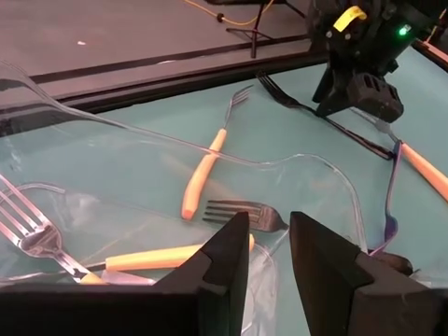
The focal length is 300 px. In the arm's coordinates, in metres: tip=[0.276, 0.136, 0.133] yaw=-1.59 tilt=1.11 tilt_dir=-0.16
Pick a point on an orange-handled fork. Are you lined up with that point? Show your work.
Orange-handled fork: pixel (162, 256)
Where the gripper would land, going straight down: (201, 330)
Offset right in the image: about -0.036 m
Offset up in the image: about 0.042 m
Image right, in the arm's axes = (cos(yaw), sin(yaw)) = (cos(-1.59), sin(-1.59)) = (-0.019, -1.000)
Image up, in the arm's axes = (-sin(yaw), cos(yaw)) = (1.000, -0.019)
Move = offset right * image right + offset up * image up = -0.036 * (-0.019, -1.000) + 0.042 * (1.000, -0.019) = (0.043, 0.035) m
Target = tip + move = (0.276, 0.136) + (0.043, 0.035) = (0.319, 0.171) m
Distance to move = sqrt(0.043^2 + 0.035^2) = 0.055 m
Lined up (within 0.02 m)? 0.055 >= 0.02, so no
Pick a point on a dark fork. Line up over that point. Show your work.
Dark fork: pixel (374, 146)
Where the gripper would land, going straight down: (201, 330)
Offset right in the image: about 0.205 m
Offset up in the image: about 0.228 m
Image right, in the arm's axes = (cos(yaw), sin(yaw)) = (cos(-1.59), sin(-1.59)) = (-0.019, -1.000)
Image up, in the arm's axes = (-sin(yaw), cos(yaw)) = (1.000, -0.019)
Move = offset right * image right + offset up * image up = 0.205 * (-0.019, -1.000) + 0.228 * (1.000, -0.019) = (0.224, -0.209) m
Target = tip + move = (0.276, 0.136) + (0.224, -0.209) = (0.500, -0.073) m
Distance to move = sqrt(0.224^2 + (-0.209)^2) = 0.306 m
Lined up to begin with (within 0.02 m)? 0.306 >= 0.02, so no
